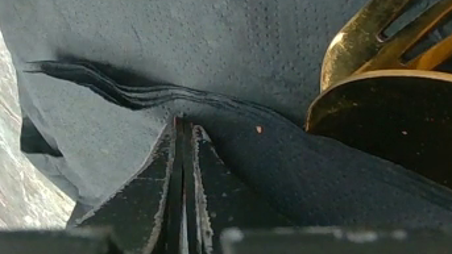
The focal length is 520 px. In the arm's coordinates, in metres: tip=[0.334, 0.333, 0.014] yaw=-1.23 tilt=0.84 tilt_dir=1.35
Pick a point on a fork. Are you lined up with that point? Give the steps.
Fork: at (360, 48)
Where the gripper would land, going straight down: (187, 136)
Gap right in the image ≈ 0.048 m
Gap up in the image ≈ 0.043 m
Image right, in the arm's axes = (cos(yaw), sin(yaw)) = (cos(-1.23), sin(-1.23)) = (0.334, -0.942)
Image up, in the arm's axes = (-sin(yaw), cos(yaw)) = (0.942, 0.334)
Move = gap right · image right + gap up · image up = 0.048 · (0.334, -0.942) + 0.043 · (0.942, 0.334) = (0.057, -0.031) m
Target = tip + move = (0.334, 0.333) + (0.057, -0.031) = (0.391, 0.302) m
Distance to move = √(0.057² + (-0.031)²) = 0.065 m
Lined up (within 0.02 m)? 0.065 ≥ 0.02, so no
